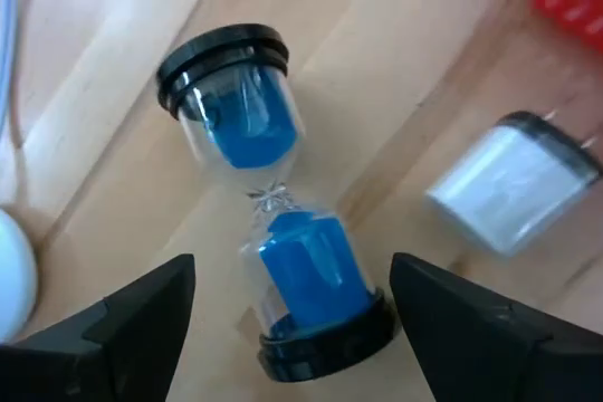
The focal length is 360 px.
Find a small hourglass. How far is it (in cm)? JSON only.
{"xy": [324, 314], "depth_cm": 10.5}
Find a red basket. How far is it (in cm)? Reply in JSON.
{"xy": [587, 27], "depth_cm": 10.8}
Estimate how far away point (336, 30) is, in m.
0.136
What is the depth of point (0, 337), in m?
0.161
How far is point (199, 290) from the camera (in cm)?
14.9
